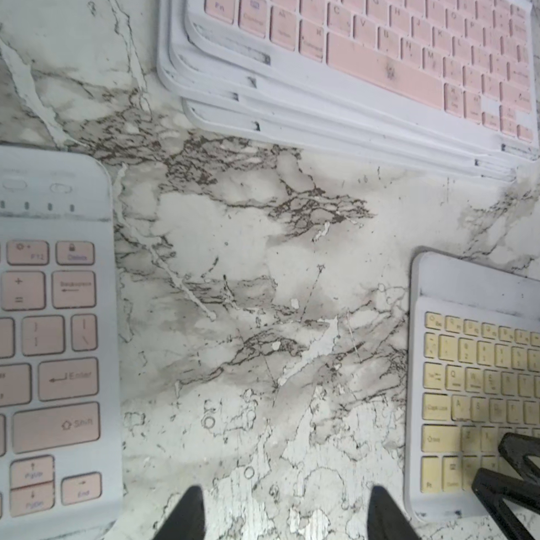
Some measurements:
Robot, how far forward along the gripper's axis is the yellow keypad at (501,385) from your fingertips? approximately 5.2 in
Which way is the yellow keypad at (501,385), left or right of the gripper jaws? right
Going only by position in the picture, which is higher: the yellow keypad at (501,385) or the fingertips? the yellow keypad at (501,385)
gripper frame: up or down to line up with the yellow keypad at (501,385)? down
